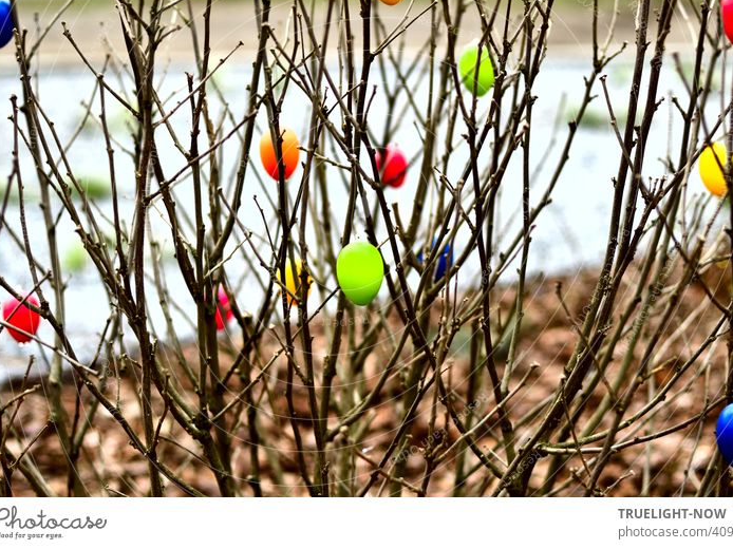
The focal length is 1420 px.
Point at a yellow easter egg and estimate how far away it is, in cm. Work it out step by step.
Location: (715, 169)
Opposite edges: (713, 144), (717, 195)
Apparent size = sqrt((717 - 713)^2 + (195 - 144)^2) = 51 px
True size: about 5.3 cm
Depth = focal length * true size / apparent size = 1420 * 5.3 / 51 = 147.6 cm
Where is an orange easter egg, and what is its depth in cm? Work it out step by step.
Location: (286, 153)
Opposite edges: (275, 178), (285, 129)
Apparent size = sqrt((285 - 275)^2 + (178 - 129)^2) = 50 px
True size: about 5.2 cm
Depth = focal length * true size / apparent size = 1420 * 5.2 / 50 = 147.7 cm
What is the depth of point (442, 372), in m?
1.364
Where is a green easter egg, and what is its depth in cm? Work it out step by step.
Location: (359, 271)
Opposite edges: (358, 242), (361, 305)
Apparent size = sqrt((361 - 358)^2 + (305 - 242)^2) = 63 px
True size: about 6.0 cm
Depth = focal length * true size / apparent size = 1420 * 6.0 / 63 = 135.2 cm
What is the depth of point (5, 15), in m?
1.454
